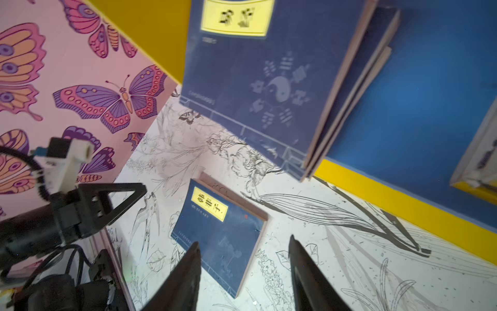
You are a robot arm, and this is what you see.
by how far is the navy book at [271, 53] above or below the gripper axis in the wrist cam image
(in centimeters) Up 9.0 cm.
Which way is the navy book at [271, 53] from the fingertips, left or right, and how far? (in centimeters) Right 2.7 cm.
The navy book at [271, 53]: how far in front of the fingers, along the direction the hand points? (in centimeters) 11.2 cm.
